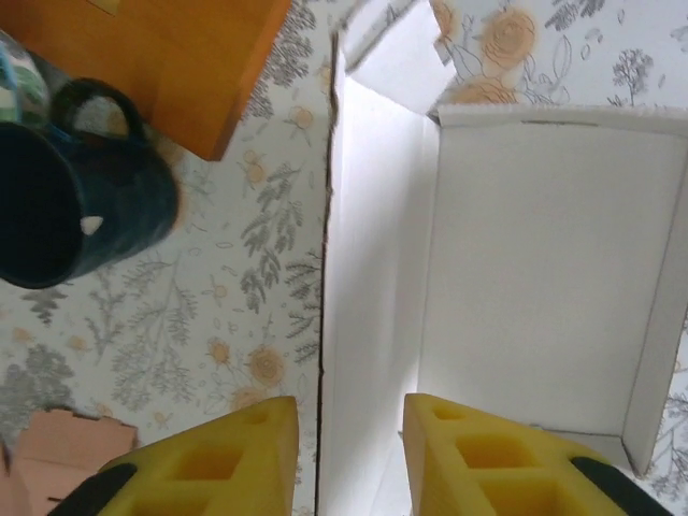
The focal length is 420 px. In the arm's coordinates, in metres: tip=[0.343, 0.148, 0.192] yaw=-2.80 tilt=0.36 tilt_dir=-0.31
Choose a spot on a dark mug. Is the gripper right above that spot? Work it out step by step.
Dark mug: at (89, 199)
Where the gripper would land: (426, 259)
Error right in the picture ≈ -0.164 m
Error up in the picture ≈ 0.039 m
Picture right, in the arm's axes = (cos(yaw), sin(yaw)) = (cos(-2.80), sin(-2.80)) = (-0.942, -0.335)
Picture up, in the arm's axes = (-sin(yaw), cos(yaw)) = (0.335, -0.942)
Move = error right * picture right + error up * picture up = -0.164 * (-0.942, -0.335) + 0.039 * (0.335, -0.942) = (0.168, 0.018) m
Target = tip + move = (0.343, 0.148) + (0.168, 0.018) = (0.511, 0.166) m
Distance to move = sqrt(0.168^2 + 0.018^2) = 0.169 m
Lined up (within 0.02 m)? 0.169 >= 0.02, so no
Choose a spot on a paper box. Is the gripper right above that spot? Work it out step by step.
Paper box: at (507, 258)
Where the gripper would land: (426, 259)
Error right in the picture ≈ 0.046 m
Error up in the picture ≈ -0.001 m
Picture right, in the arm's axes = (cos(yaw), sin(yaw)) = (cos(-2.80), sin(-2.80)) = (-0.942, -0.335)
Picture up, in the arm's axes = (-sin(yaw), cos(yaw)) = (0.335, -0.942)
Move = error right * picture right + error up * picture up = 0.046 * (-0.942, -0.335) + (-0.001) * (0.335, -0.942) = (-0.044, -0.014) m
Target = tip + move = (0.343, 0.148) + (-0.044, -0.014) = (0.299, 0.134) m
Distance to move = sqrt((-0.044)^2 + (-0.014)^2) = 0.046 m
Lined up (within 0.02 m)? 0.046 >= 0.02, so no
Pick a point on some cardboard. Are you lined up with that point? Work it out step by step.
Cardboard: at (62, 448)
Where the gripper would land: (426, 259)
Error right in the picture ≈ -0.297 m
Error up in the picture ≈ -0.178 m
Picture right, in the arm's axes = (cos(yaw), sin(yaw)) = (cos(-2.80), sin(-2.80)) = (-0.942, -0.335)
Picture up, in the arm's axes = (-sin(yaw), cos(yaw)) = (0.335, -0.942)
Move = error right * picture right + error up * picture up = -0.297 * (-0.942, -0.335) + (-0.178) * (0.335, -0.942) = (0.220, 0.267) m
Target = tip + move = (0.343, 0.148) + (0.220, 0.267) = (0.563, 0.415) m
Distance to move = sqrt(0.220^2 + 0.267^2) = 0.346 m
Lined up (within 0.02 m)? 0.346 >= 0.02, so no
